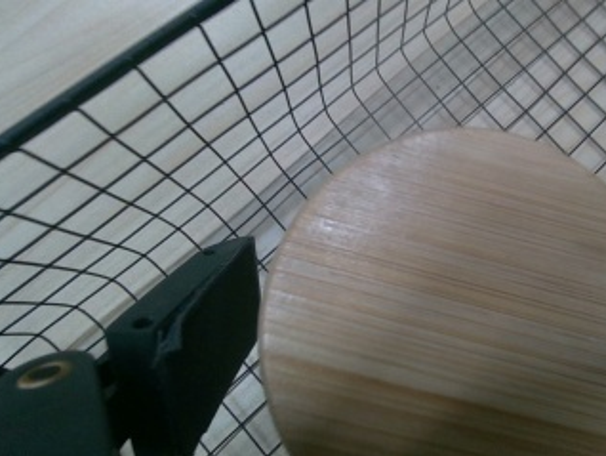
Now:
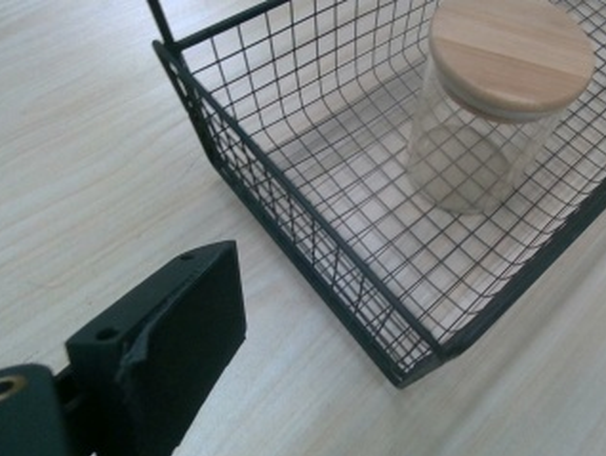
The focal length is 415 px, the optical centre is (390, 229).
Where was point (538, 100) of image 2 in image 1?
out of view
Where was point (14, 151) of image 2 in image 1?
out of view
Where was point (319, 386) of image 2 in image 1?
out of view
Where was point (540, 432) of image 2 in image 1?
out of view
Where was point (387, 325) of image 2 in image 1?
out of view
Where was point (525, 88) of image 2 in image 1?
out of view
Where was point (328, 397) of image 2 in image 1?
out of view
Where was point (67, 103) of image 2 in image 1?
out of view
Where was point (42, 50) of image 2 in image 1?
out of view
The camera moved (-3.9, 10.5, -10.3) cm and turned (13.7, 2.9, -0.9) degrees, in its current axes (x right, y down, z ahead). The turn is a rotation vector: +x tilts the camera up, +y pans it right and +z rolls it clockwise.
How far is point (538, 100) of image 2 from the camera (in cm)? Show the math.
Match in image 1: out of view, so can't triangulate
Depth ≈ 15.0 cm
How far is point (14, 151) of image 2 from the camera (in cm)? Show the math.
Match in image 1: out of view, so can't triangulate
Depth ≈ 21.3 cm
